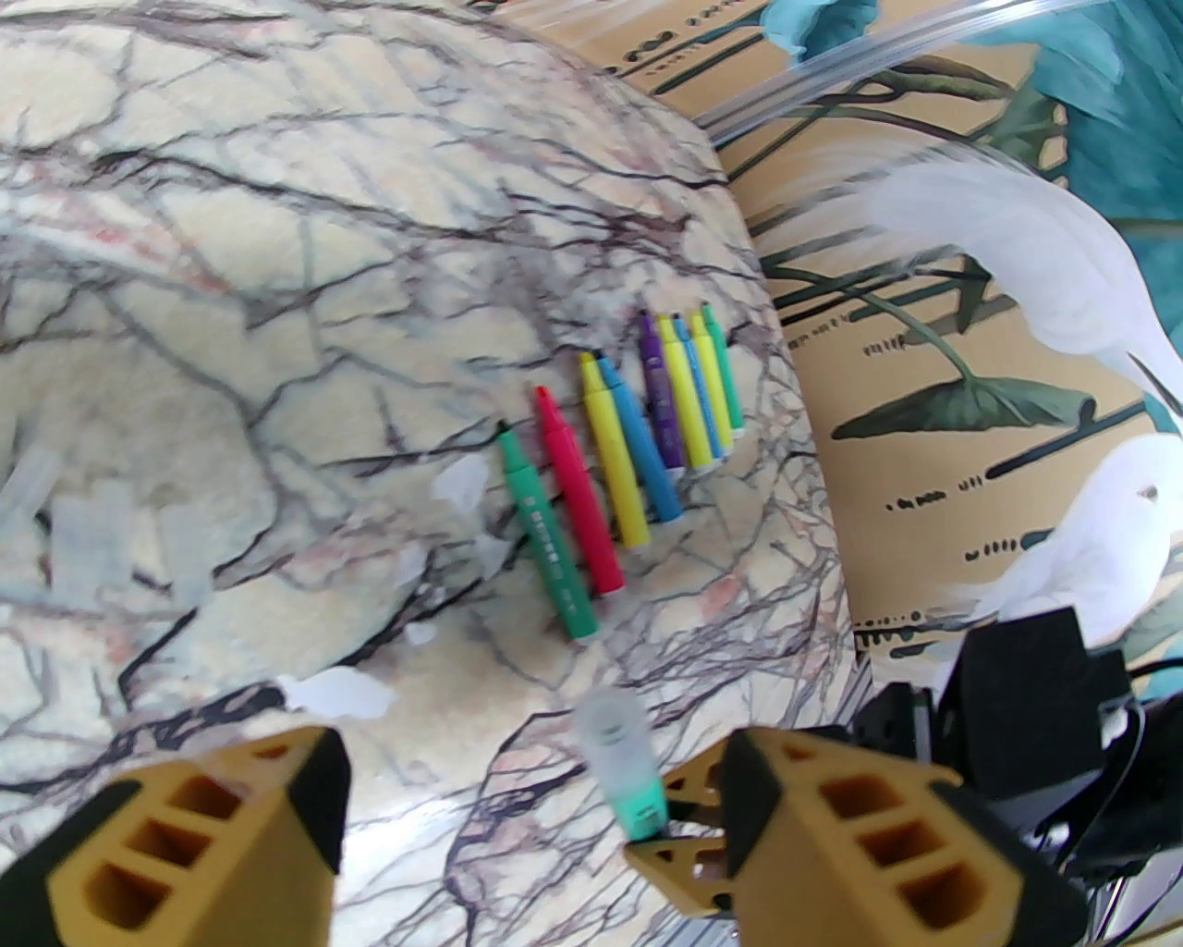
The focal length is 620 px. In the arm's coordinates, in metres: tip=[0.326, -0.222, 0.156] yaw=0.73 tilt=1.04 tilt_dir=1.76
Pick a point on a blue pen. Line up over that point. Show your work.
Blue pen: pixel (639, 438)
Going straight down, the gripper lands at: (238, 689)
Error right in the picture ≈ 0.225 m
Error up in the picture ≈ 0.152 m
Picture right, in the arm's axes = (cos(yaw), sin(yaw)) = (cos(0.73), sin(0.73)) = (0.745, 0.667)
Picture up, in the arm's axes = (-sin(yaw), cos(yaw)) = (-0.667, 0.745)
Move = error right × picture right + error up × picture up = 0.225 × (0.745, 0.667) + 0.152 × (-0.667, 0.745) = (0.066, 0.263) m
Target = tip + move = (0.326, -0.222) + (0.066, 0.263) = (0.392, 0.041) m
Distance to move = √(0.066² + 0.263²) = 0.271 m
Lined up before moving (within 0.02 m)? 0.271 ≥ 0.02, so no
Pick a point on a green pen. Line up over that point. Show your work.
Green pen: pixel (560, 577)
Going straight down, the gripper lands at: (238, 689)
Error right in the picture ≈ 0.155 m
Error up in the picture ≈ 0.060 m
Picture right, in the arm's axes = (cos(yaw), sin(yaw)) = (cos(0.73), sin(0.73)) = (0.745, 0.667)
Picture up, in the arm's axes = (-sin(yaw), cos(yaw)) = (-0.667, 0.745)
Move = error right × picture right + error up × picture up = 0.155 × (0.745, 0.667) + 0.060 × (-0.667, 0.745) = (0.075, 0.148) m
Target = tip + move = (0.326, -0.222) + (0.075, 0.148) = (0.401, -0.074) m
Distance to move = √(0.075² + 0.148²) = 0.166 m
Lined up before moving (within 0.02 m)? 0.166 ≥ 0.02, so no
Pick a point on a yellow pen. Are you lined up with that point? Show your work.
Yellow pen: pixel (597, 399)
Going straight down, the gripper lands at: (238, 689)
Error right in the picture ≈ 0.187 m
Error up in the picture ≈ 0.167 m
Picture right, in the arm's axes = (cos(yaw), sin(yaw)) = (cos(0.73), sin(0.73)) = (0.745, 0.667)
Picture up, in the arm's axes = (-sin(yaw), cos(yaw)) = (-0.667, 0.745)
Move = error right × picture right + error up × picture up = 0.187 × (0.745, 0.667) + 0.167 × (-0.667, 0.745) = (0.028, 0.249) m
Target = tip + move = (0.326, -0.222) + (0.028, 0.249) = (0.354, 0.027) m
Distance to move = √(0.028² + 0.249²) = 0.251 m
Lined up (within 0.02 m)? 0.251 ≥ 0.02, so no
